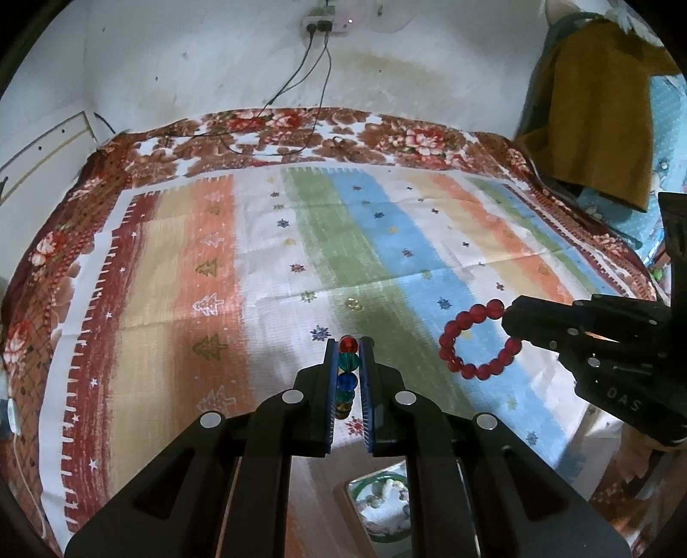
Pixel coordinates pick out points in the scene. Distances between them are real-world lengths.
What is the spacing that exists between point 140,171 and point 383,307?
73.6 cm

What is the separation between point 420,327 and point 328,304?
12.4 centimetres

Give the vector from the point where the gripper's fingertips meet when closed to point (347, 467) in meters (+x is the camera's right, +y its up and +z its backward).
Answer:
(0.000, -0.136, -0.072)

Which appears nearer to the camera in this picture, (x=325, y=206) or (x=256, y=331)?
(x=256, y=331)

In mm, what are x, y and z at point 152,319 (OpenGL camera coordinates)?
(-253, -46, -271)

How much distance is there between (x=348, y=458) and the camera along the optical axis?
209 millimetres

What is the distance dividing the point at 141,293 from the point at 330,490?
346 mm

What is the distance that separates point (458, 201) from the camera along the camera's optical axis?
63.8cm

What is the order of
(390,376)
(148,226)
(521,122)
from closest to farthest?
(390,376)
(148,226)
(521,122)

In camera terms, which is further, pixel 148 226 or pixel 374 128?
pixel 374 128

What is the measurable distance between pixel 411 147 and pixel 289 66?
0.563 meters

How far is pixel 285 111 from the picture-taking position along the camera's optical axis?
81.9 cm

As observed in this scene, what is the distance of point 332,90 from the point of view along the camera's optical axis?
2.725 feet

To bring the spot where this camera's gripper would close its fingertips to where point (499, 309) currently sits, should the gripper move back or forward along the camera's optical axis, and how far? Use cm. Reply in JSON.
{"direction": "forward", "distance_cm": 1.9}

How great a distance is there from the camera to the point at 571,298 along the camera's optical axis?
436 mm

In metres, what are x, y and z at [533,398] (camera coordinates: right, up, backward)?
(0.252, -0.155, -0.267)

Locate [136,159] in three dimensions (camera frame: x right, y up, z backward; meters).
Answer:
(-0.641, 0.377, -0.540)

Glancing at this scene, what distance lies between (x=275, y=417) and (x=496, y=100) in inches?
61.75

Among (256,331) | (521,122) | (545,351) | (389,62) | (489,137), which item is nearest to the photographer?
(256,331)

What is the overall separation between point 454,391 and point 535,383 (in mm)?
141

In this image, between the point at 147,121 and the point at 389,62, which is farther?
the point at 389,62

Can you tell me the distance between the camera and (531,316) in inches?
5.05

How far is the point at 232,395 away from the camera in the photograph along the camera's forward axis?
0.761 feet

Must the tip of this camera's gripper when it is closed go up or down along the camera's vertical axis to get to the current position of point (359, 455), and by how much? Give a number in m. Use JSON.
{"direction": "down", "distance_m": 0.128}

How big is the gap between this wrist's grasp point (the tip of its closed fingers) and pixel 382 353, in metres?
0.181

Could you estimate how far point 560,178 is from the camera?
2.850 feet

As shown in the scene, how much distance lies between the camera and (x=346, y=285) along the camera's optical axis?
36.9 cm
